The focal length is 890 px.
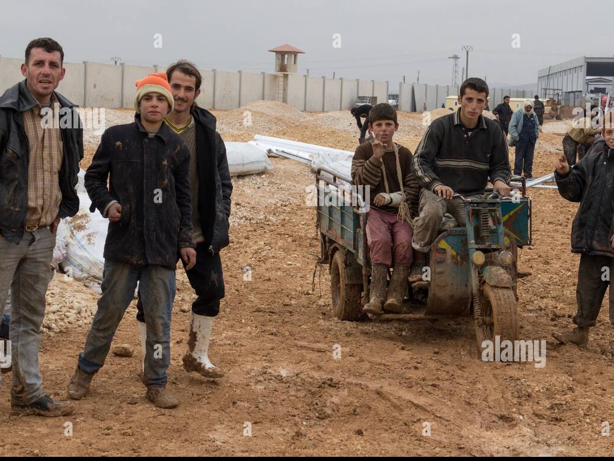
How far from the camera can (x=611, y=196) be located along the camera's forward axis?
688cm

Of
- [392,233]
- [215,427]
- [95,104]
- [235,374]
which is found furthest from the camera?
[95,104]

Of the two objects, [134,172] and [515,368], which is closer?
[134,172]

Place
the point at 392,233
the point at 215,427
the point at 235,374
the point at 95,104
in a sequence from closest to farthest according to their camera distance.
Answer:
the point at 215,427 → the point at 235,374 → the point at 392,233 → the point at 95,104

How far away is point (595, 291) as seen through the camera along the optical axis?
715 cm

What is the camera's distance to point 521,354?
675cm

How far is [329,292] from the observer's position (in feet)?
32.0

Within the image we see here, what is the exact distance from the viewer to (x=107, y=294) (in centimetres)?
534

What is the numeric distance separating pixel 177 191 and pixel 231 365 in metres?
1.71

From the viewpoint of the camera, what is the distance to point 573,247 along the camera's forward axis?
23.4 feet

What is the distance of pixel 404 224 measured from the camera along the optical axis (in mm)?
7421

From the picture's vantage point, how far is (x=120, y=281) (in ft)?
17.4

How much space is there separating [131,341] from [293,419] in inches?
89.3

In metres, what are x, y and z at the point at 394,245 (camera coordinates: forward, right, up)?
(7.37, 0.73, -0.12)

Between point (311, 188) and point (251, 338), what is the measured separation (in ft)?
29.6

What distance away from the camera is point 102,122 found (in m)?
25.7

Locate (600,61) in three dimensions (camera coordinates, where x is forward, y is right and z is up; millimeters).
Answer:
(71440, 23844, 13745)

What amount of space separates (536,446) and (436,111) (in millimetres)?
44564

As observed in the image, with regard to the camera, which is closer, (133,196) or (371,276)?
(133,196)

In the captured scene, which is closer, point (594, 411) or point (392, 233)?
point (594, 411)

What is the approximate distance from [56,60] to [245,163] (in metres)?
11.4

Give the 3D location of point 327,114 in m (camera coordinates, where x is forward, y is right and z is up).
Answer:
(40.11, 0.94, 5.24)
